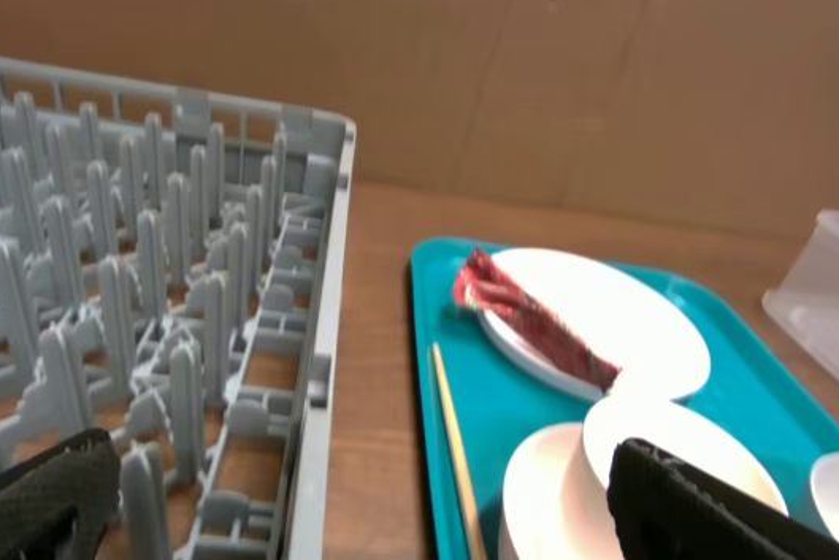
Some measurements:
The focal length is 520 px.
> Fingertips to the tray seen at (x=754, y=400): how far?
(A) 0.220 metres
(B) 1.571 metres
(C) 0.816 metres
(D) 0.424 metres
(D) 0.424 metres
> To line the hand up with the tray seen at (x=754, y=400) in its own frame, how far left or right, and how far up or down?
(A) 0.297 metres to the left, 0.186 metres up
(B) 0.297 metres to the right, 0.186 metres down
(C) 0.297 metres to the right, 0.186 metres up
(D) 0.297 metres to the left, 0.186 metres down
(B) 0.297 metres to the right, 0.186 metres down
